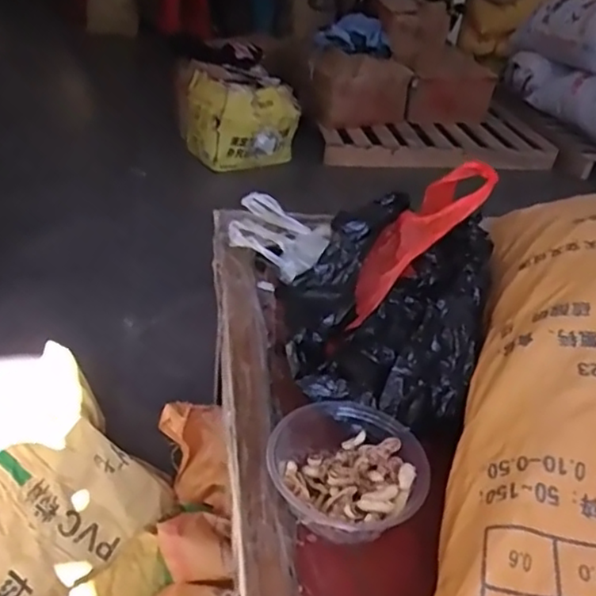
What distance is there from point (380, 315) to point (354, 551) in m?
0.226

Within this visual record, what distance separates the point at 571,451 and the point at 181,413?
75.1 cm

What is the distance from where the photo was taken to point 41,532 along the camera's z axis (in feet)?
3.478

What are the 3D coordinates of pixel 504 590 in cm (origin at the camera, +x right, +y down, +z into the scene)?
(13.4, 19.0, 40.6)

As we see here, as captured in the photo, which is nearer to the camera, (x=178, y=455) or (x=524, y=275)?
(x=524, y=275)

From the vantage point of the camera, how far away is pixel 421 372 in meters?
0.607

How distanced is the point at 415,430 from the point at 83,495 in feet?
2.360

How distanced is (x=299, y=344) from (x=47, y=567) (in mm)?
716

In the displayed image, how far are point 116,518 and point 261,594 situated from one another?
70.0 centimetres

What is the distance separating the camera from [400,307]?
0.643m

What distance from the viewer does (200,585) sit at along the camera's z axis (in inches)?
37.21

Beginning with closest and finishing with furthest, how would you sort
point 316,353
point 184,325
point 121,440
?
1. point 316,353
2. point 121,440
3. point 184,325

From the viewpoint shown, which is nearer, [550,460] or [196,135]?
[550,460]

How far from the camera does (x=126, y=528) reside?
1.096 m

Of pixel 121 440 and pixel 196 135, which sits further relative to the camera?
pixel 196 135

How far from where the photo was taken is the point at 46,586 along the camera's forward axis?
3.391ft

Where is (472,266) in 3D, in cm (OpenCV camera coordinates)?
(18.0, -3.2, 64.6)

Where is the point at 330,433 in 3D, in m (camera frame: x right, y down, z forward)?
(0.031, 0.129, 0.598)

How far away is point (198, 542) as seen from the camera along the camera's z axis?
3.155 feet

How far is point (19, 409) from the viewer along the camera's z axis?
1693 mm

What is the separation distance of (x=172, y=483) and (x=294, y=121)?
2033 mm

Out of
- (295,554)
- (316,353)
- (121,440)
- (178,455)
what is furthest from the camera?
(121,440)

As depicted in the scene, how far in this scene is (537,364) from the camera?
20.32 inches
